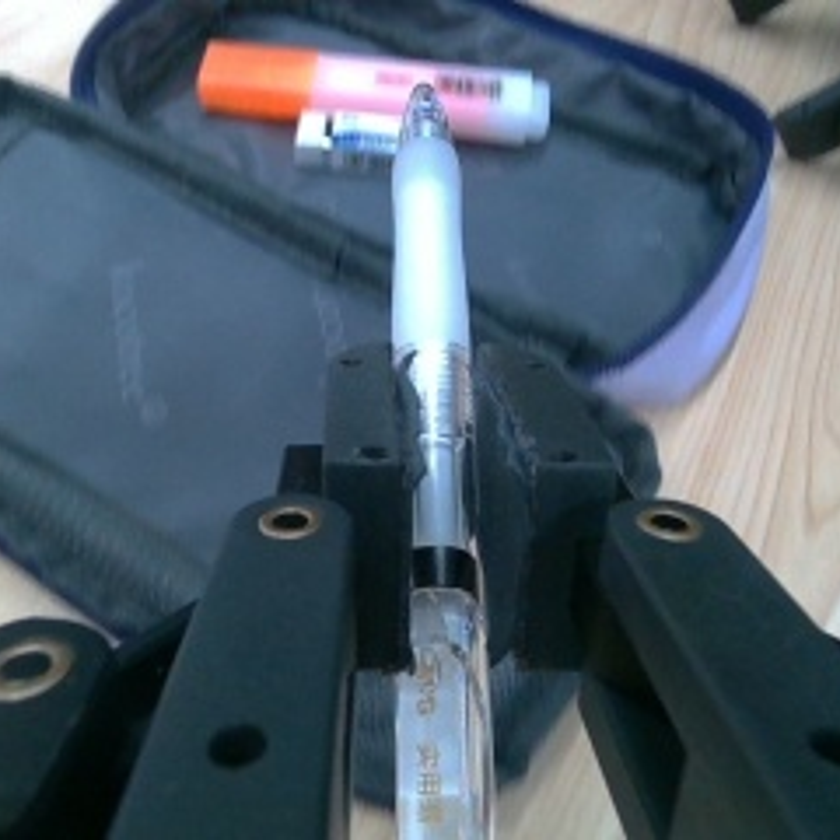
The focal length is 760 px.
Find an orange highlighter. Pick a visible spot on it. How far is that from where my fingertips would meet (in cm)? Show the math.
Where the fingertips would meet: pixel (457, 463), depth: about 11.2 cm
Orange highlighter: pixel (267, 82), depth: about 25.6 cm
Forward = object depth - fingertip depth = 25.6 - 11.2 = 14.4 cm
Right of the fingertips: about -5.0 cm
Down from the fingertips: about -12.1 cm
Total distance = sqrt(forward^2 + right^2 + down^2) = sqrt(14.4^2 + (-5.0)^2 + (-12.1)^2) = 19.5 cm
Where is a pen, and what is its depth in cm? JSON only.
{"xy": [442, 708], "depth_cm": 8.9}
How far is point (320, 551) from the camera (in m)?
0.073
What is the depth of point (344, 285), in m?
0.192
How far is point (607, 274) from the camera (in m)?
0.233
